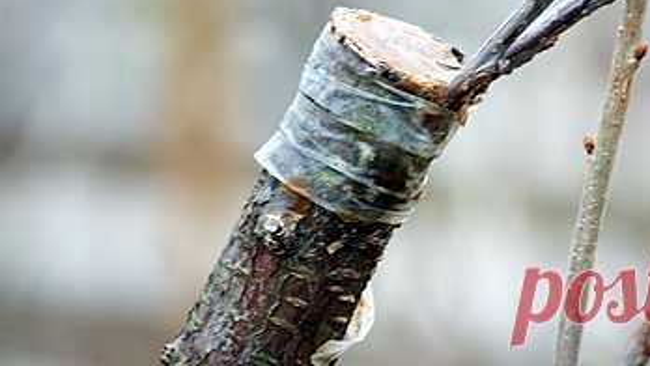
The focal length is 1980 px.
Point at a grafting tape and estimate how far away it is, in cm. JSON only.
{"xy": [355, 137], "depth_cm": 48.5}
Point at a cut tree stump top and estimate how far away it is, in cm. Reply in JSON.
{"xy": [398, 51], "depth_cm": 50.0}
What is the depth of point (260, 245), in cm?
48.7
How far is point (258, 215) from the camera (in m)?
0.491
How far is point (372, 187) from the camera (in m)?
0.482
